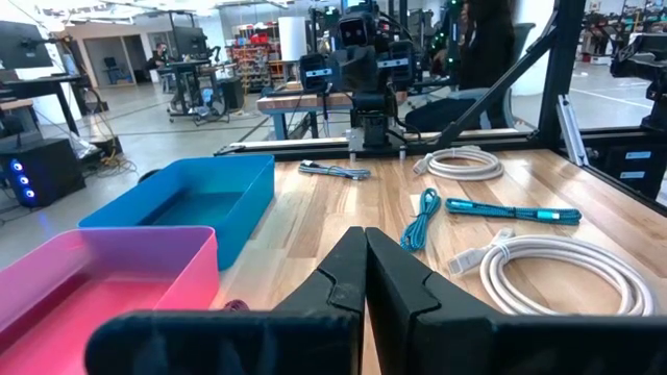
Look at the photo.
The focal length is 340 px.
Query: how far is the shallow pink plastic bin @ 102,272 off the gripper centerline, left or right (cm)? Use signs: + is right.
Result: -29
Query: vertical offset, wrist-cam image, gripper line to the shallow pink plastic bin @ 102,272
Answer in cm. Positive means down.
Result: 17
